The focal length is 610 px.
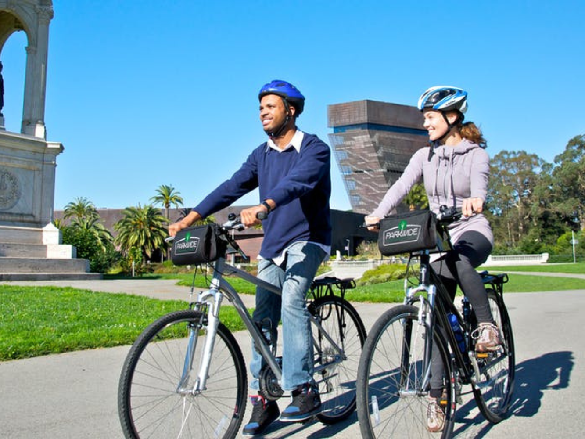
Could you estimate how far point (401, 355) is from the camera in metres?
3.10

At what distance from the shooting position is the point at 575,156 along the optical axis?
79.5 metres

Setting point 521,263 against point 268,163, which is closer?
point 268,163

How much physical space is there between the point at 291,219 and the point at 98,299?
888 cm

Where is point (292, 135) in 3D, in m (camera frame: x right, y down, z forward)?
(0.00, -0.50, 3.65)

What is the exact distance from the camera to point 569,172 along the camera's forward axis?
2993 inches

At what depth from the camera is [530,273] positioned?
31.5 meters

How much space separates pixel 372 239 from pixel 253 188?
75420 mm

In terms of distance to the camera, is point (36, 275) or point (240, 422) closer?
point (240, 422)

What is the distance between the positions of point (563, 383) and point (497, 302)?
127 cm

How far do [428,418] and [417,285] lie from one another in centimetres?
71

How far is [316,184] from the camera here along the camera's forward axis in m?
3.38

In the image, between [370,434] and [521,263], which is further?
[521,263]

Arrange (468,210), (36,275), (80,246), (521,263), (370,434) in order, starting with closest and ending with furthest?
(370,434) < (468,210) < (36,275) < (80,246) < (521,263)

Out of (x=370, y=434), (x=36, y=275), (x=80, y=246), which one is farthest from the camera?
(x=80, y=246)

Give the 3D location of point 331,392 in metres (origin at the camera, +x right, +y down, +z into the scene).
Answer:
(0.25, 1.09, 3.81)

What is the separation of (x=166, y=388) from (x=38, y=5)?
22.7 meters

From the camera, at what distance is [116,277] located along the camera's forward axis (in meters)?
25.4

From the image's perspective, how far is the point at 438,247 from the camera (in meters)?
3.18

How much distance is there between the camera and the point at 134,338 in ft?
21.4

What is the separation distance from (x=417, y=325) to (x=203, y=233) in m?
1.18

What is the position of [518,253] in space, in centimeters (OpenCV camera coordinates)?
(2712, 408, 7286)

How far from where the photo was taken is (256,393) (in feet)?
13.2
